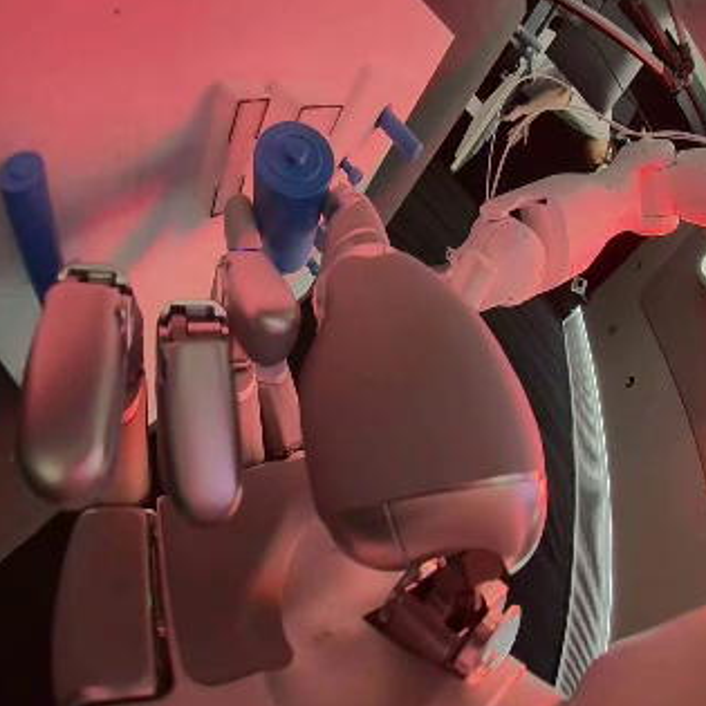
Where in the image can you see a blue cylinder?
(292, 189)

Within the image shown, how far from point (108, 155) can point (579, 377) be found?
119.59 inches

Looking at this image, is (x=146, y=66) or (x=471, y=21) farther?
(x=471, y=21)

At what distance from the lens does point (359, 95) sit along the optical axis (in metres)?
0.182

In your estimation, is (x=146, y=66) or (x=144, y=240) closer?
(x=146, y=66)

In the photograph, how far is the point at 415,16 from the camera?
16.1cm

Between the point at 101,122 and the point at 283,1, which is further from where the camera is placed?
the point at 283,1

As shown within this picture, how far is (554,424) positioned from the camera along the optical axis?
2.071 metres

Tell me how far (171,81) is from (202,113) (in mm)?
22

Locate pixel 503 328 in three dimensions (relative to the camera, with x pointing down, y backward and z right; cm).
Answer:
(-11.2, -213.8, 112.0)

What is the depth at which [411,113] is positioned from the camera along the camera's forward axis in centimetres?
31.1

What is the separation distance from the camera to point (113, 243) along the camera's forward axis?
0.325ft

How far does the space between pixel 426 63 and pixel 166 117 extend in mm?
263

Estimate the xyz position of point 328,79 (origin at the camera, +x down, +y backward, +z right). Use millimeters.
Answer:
(-124, -143, -11)

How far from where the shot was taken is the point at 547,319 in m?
2.525

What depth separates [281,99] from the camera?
0.365ft

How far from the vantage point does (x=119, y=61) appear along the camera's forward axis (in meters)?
0.052

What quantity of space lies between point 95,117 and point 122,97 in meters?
0.010
